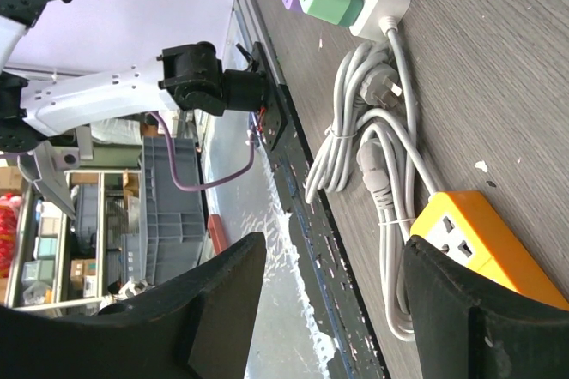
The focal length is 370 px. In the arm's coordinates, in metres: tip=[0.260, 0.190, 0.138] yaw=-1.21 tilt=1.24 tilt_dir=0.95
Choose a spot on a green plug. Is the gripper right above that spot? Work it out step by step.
Green plug: at (332, 4)
Spot straight below the gripper: (523, 231)
Gap right in the picture ≈ -0.119 m
Gap up in the picture ≈ 0.175 m
Picture right, in the arm's axes = (cos(yaw), sin(yaw)) = (cos(-1.21), sin(-1.21)) = (0.353, -0.936)
Picture up, in the arm's axes = (-sin(yaw), cos(yaw)) = (0.936, 0.353)
Move = gap right × picture right + gap up × picture up = -0.119 × (0.353, -0.936) + 0.175 × (0.936, 0.353) = (0.122, 0.173) m
Goal = tip + move = (0.260, 0.190) + (0.122, 0.173) = (0.382, 0.363) m
Length of the move = √(0.122² + 0.173²) = 0.212 m
Lined up (within 0.02 m)? 0.212 ≥ 0.02, so no
